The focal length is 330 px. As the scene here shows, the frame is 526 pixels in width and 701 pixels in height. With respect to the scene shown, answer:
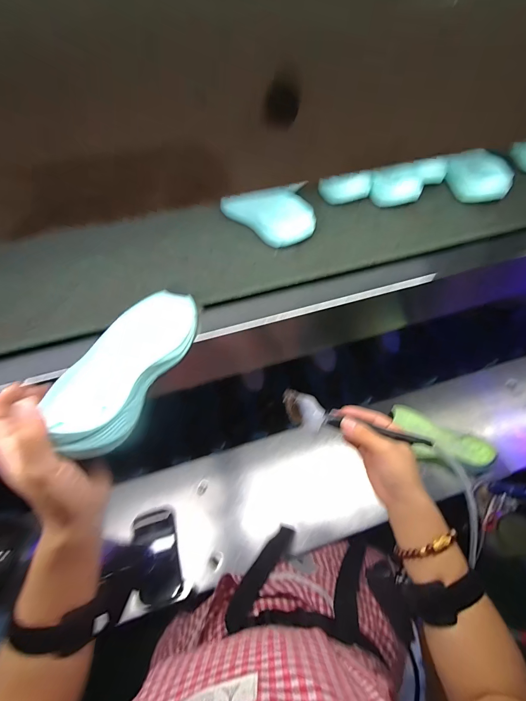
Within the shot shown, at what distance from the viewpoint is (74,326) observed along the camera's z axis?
1.541 feet

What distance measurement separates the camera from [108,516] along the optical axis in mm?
677

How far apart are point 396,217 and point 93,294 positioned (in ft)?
1.54

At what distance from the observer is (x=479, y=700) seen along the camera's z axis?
0.26 meters

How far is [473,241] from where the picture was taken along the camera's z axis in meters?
0.47

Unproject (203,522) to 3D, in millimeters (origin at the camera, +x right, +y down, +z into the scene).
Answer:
(-123, 359, 682)

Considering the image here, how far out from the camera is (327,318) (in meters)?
0.84

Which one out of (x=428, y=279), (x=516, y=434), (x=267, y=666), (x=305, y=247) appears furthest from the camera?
(x=516, y=434)

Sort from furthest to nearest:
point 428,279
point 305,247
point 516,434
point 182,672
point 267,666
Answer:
1. point 516,434
2. point 305,247
3. point 428,279
4. point 182,672
5. point 267,666

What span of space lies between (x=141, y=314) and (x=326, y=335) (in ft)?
1.81

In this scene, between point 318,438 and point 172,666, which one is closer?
point 172,666

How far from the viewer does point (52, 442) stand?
0.25 meters

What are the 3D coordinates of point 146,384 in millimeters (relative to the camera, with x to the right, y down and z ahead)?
(-112, 33, 324)

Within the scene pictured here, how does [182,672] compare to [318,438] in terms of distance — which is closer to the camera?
[182,672]

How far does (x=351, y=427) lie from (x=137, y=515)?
0.53m

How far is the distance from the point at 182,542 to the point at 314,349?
20.77 inches

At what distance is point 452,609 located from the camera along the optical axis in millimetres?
291

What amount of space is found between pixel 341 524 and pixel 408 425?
9.98 inches

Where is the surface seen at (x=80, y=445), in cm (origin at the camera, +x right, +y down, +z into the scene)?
(-13.9, 7.3, 25.8)

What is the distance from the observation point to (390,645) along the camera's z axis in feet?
1.39

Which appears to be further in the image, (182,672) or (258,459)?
(258,459)

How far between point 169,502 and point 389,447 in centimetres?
52.2

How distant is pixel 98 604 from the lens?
1.023 ft
